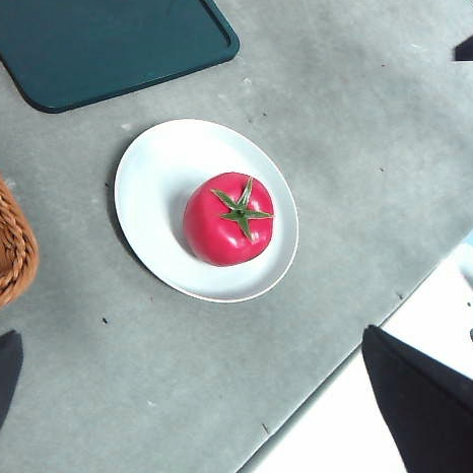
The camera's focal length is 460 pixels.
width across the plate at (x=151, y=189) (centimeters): 18.9
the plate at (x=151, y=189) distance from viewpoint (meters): 0.430
